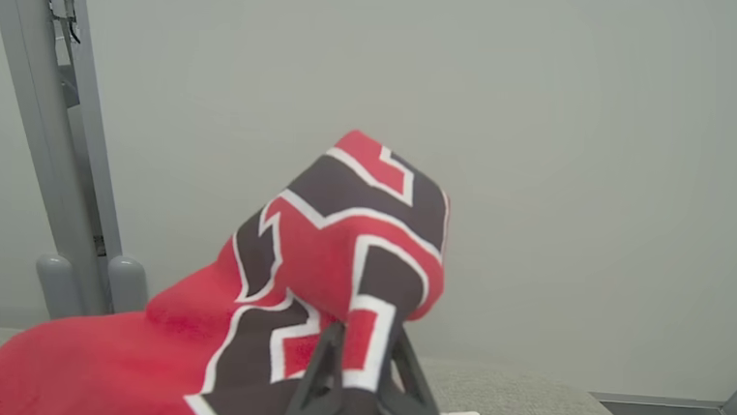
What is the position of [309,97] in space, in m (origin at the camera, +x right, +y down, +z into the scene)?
(-0.050, -0.090, 0.419)

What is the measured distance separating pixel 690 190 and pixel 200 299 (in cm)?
52.8

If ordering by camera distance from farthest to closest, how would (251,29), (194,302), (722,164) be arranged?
(722,164), (251,29), (194,302)

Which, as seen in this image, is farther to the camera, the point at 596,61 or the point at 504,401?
the point at 596,61

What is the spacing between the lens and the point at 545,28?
41.6 centimetres

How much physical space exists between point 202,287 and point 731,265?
626 millimetres

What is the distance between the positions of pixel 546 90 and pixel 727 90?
169 millimetres

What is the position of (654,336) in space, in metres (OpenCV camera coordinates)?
(0.365, 0.163, 0.595)

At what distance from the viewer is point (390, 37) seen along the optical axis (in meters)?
0.41

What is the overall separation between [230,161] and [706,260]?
530 mm

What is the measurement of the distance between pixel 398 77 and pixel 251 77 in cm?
12.1

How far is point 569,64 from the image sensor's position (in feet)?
1.41

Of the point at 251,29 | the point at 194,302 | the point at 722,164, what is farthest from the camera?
the point at 722,164

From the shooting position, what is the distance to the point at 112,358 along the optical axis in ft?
0.39

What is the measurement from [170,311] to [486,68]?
0.36 m

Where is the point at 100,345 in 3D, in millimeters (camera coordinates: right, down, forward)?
(-73, 37, 124)

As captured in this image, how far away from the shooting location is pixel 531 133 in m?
0.46

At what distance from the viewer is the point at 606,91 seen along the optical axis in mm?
445

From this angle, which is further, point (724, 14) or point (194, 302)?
point (724, 14)

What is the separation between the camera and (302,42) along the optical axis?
1.322ft

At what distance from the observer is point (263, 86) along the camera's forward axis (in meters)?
0.41

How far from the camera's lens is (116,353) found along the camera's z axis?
119 mm
